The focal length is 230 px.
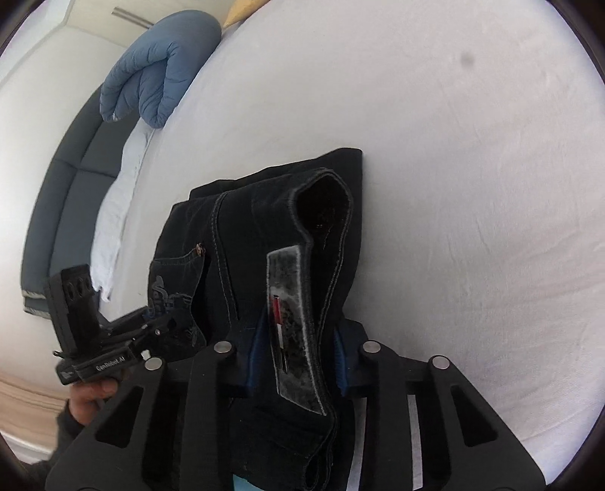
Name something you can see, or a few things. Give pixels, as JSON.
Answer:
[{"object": "waistband", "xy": [321, 226]}]

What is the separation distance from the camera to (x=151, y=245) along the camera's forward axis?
0.418 m

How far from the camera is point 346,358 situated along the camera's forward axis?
74mm

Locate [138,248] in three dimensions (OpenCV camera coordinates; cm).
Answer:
(-41.1, -0.2, 49.8)

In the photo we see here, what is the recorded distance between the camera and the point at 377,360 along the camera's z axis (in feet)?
0.223

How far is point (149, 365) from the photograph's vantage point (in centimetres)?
6.1

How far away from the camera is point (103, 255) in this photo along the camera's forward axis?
83.3 cm

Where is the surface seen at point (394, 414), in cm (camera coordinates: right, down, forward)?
(2.4, 4.3, 4.7)

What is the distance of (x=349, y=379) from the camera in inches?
2.61

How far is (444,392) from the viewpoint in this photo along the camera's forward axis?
0.169 feet

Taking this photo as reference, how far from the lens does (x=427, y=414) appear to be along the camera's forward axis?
0.054 metres
